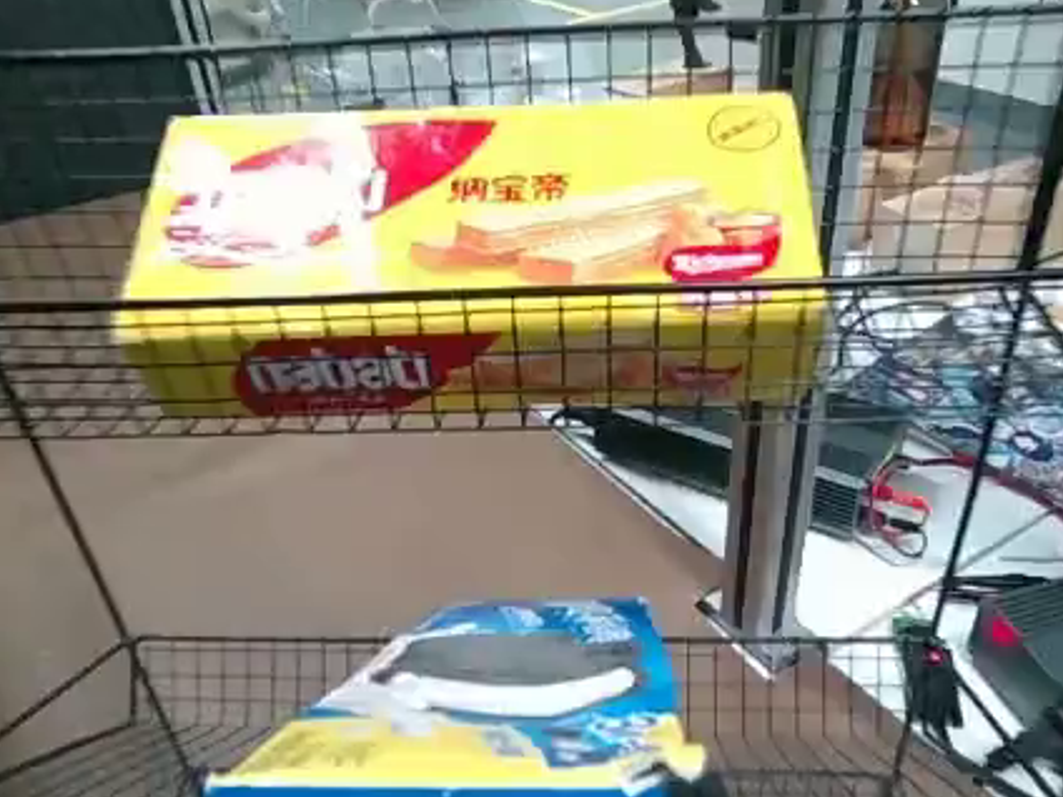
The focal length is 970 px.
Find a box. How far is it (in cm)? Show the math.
Pixel: (319, 241)
Endpoints: (129, 268), (815, 245)
Apparent size = √((815 − 129)² + (268 − 245)²) = 686 px
Physical size ≈ 19.5 cm
Depth = focal length × physical size ÷ apparent size = 970 × 19.5 ÷ 686 = 27.6 cm
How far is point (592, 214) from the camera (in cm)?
27.9
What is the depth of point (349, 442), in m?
0.907
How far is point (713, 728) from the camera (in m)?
0.631
